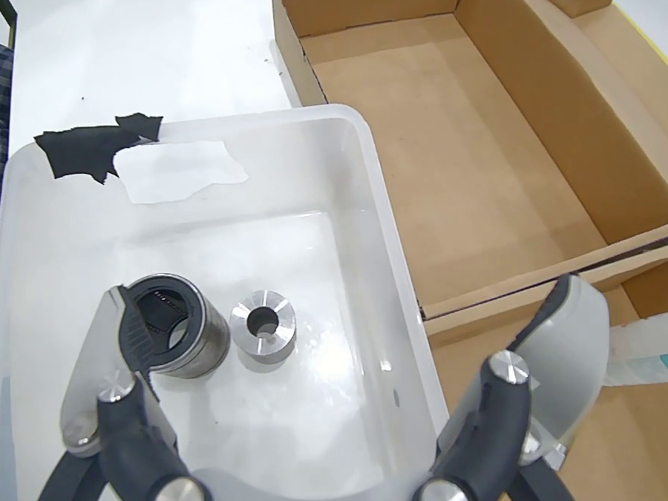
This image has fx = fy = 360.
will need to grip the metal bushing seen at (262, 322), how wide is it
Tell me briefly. The metal bushing seen at (262, 322): about 3.7 cm.
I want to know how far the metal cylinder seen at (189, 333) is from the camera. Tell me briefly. About 18.4 cm from the camera.
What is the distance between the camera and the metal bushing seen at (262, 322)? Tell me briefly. Looks like 21.7 cm.
